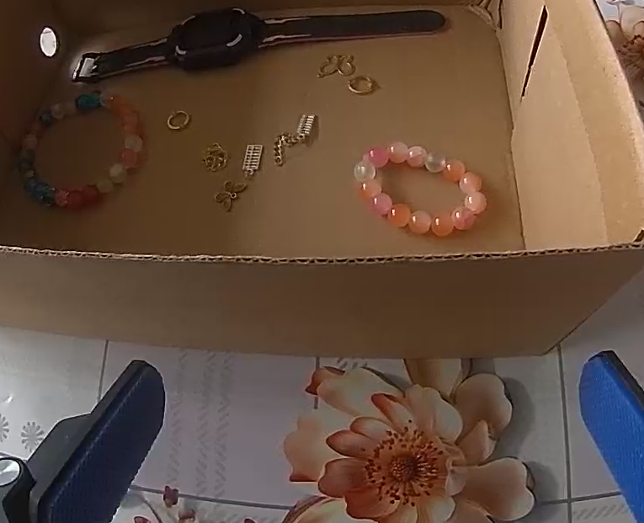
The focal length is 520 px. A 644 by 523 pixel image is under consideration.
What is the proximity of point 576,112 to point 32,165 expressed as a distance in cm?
28.2

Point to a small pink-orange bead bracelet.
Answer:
(425,200)

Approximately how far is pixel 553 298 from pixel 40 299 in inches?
6.32

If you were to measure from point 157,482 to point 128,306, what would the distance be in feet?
0.295

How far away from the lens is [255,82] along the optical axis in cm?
27.1

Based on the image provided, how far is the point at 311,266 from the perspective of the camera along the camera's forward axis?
0.105m

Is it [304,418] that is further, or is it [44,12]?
[44,12]

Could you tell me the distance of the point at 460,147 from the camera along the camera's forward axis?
9.33 inches

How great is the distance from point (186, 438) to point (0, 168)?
0.637 feet

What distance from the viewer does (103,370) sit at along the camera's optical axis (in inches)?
8.63

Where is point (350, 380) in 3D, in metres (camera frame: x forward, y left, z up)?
(0.204, -0.011, -0.048)

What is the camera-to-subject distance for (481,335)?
6.26 inches

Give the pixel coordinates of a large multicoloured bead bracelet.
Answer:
(84, 162)

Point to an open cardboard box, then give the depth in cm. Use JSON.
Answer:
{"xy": [223, 305], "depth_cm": 13.9}

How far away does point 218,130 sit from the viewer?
10.27 inches

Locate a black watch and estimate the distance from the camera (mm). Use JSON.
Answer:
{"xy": [215, 44], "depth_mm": 271}

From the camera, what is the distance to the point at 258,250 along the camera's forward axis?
0.232 m

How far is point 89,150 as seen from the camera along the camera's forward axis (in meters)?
0.269

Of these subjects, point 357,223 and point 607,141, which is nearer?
point 607,141

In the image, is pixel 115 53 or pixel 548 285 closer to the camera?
pixel 548 285

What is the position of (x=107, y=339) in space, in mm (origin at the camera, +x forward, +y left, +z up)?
(221, 98, -37)
